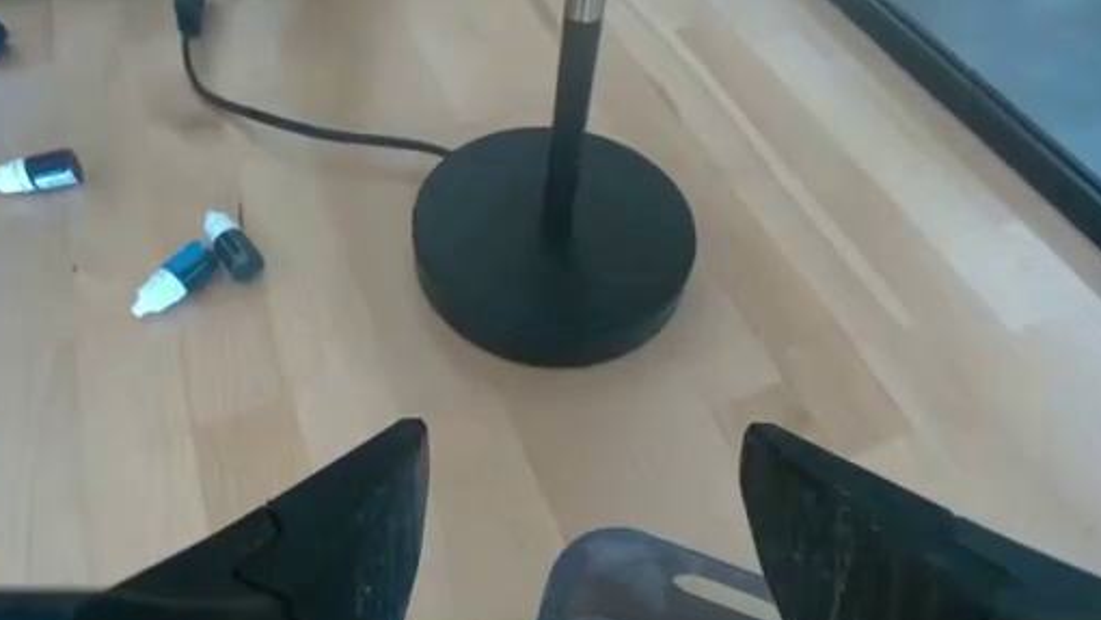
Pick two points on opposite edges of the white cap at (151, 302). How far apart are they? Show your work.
Actual size ≈ 2.7 cm
Endpoints: (137, 317), (175, 278)
Apparent size = √((175 - 137)² + (317 - 278)²) = 54 px
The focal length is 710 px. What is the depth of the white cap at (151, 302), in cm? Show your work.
Depth = focal length · actual size / apparent size = 710 · 2.7 / 54 = 35.5 cm
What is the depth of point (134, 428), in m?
0.321
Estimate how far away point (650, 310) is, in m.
0.346
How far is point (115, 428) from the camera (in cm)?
32.0
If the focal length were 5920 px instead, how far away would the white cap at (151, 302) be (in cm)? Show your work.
Depth = focal length · actual size / apparent size = 5920 · 2.7 / 54 = 296.0 cm
